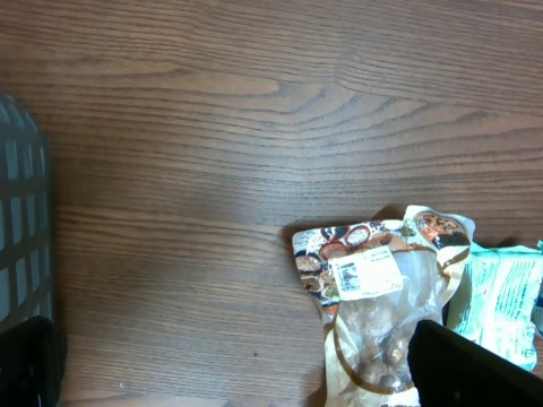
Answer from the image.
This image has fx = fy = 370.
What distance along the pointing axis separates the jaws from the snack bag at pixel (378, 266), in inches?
6.6in from the fingertips.
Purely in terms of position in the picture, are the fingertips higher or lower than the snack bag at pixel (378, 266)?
The fingertips are lower in the picture.
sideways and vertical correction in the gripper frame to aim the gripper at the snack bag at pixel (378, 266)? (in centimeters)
It's 11.2cm right and 9.8cm down.
